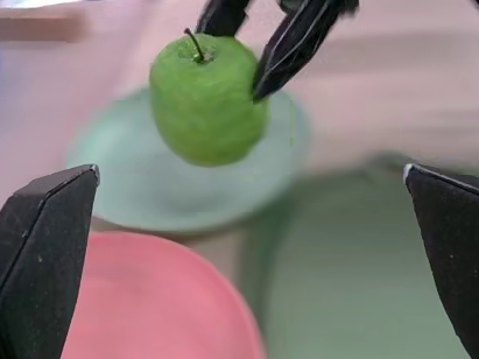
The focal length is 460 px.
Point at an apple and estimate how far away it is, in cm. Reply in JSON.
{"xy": [209, 120], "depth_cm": 24.8}
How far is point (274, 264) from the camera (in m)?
0.281
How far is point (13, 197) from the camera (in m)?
0.077
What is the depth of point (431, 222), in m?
0.091
